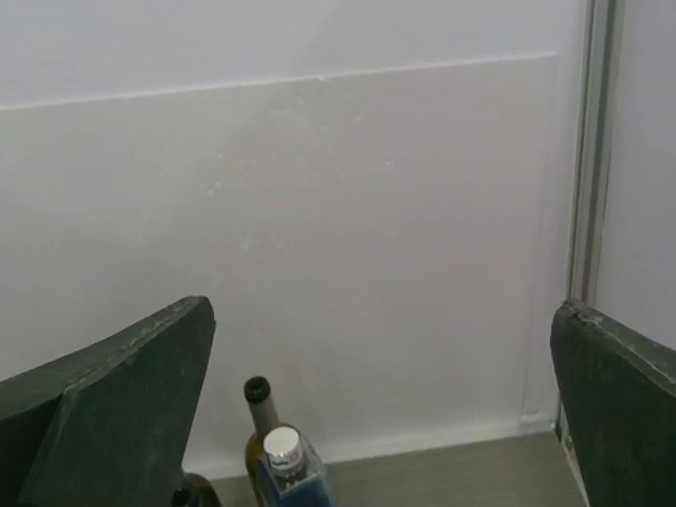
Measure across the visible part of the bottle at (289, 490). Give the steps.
Physical span ≈ 6.0 cm
Edges: (265, 497), (328, 481)
Apparent span = √((328 − 265)² + (497 − 481)²) = 65 px
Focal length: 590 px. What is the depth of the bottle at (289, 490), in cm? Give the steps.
Depth = focal length × physical span / apparent span = 590 × 6.0 / 65 = 54.5 cm
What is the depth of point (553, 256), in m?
0.780
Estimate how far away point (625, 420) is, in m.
0.102
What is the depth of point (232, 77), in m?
0.628
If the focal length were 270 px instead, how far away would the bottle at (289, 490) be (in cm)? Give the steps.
Depth = focal length × physical span / apparent span = 270 × 6.0 / 65 = 24.9 cm
